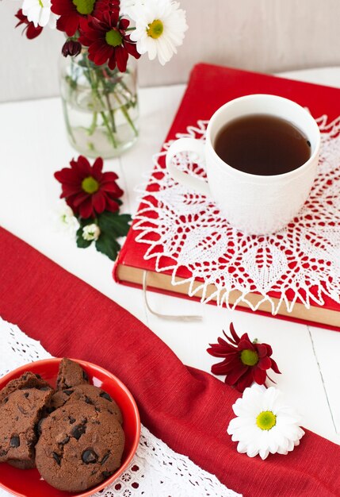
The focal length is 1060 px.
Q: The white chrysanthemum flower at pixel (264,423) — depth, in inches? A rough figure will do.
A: Around 30 inches.
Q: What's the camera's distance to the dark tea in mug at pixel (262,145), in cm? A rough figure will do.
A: About 82 centimetres.
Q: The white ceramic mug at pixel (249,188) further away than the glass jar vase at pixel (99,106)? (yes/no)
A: no
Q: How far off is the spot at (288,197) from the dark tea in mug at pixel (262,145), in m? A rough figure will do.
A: Looks like 0.06 metres.
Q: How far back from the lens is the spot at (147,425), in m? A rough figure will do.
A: Maybe 0.77 metres.
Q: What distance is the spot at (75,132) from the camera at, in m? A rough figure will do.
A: Approximately 0.93 metres.
